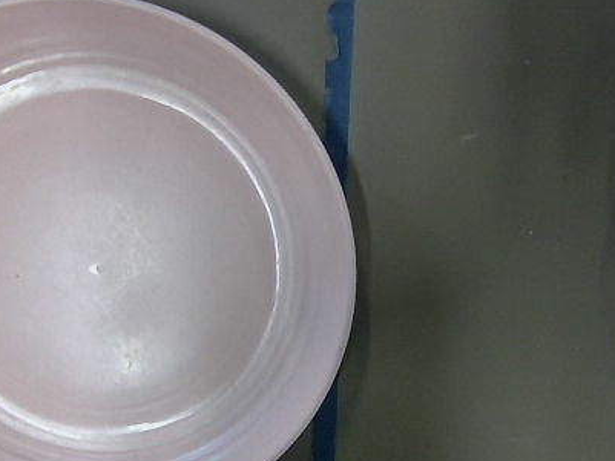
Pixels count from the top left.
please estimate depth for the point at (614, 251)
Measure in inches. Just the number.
11.3
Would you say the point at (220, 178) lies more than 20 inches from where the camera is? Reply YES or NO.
NO.
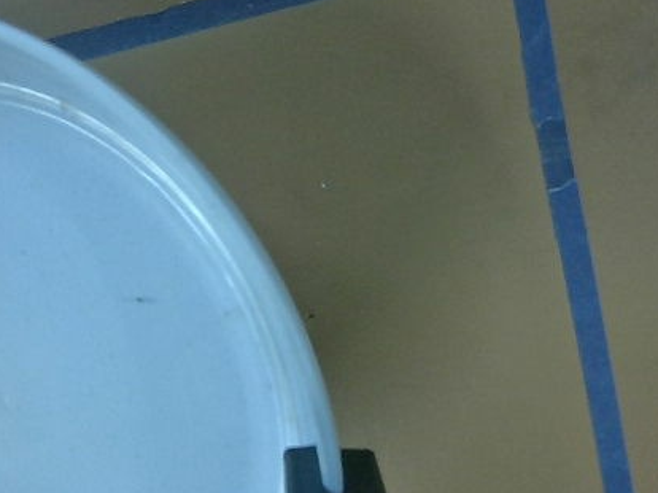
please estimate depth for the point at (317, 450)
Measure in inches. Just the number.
6.0
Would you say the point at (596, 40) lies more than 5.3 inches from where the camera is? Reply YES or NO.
YES.
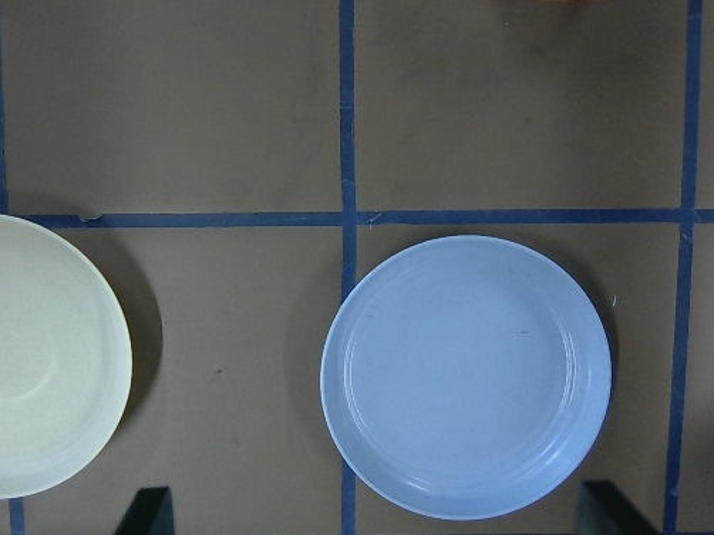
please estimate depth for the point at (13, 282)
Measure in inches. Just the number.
18.0
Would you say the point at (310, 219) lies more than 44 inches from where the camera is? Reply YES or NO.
NO.
